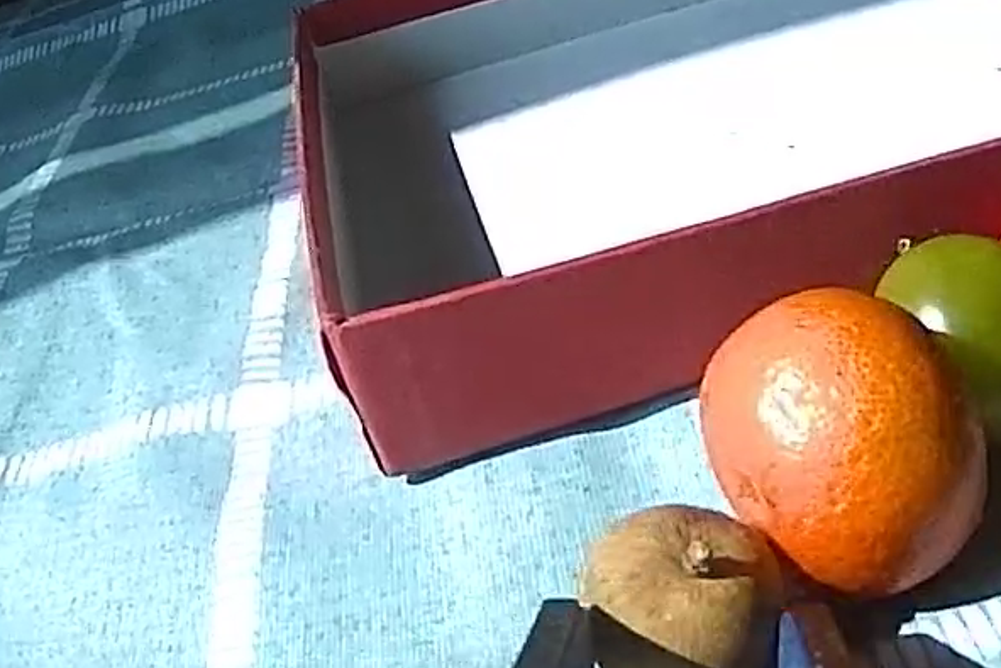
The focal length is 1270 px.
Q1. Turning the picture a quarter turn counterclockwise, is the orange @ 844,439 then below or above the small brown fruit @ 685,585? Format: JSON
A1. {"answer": "above"}

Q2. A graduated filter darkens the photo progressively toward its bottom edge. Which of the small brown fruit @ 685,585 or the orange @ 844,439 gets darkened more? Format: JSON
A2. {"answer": "the small brown fruit"}

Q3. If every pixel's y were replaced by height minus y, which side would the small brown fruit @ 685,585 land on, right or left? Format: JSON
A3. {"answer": "right"}

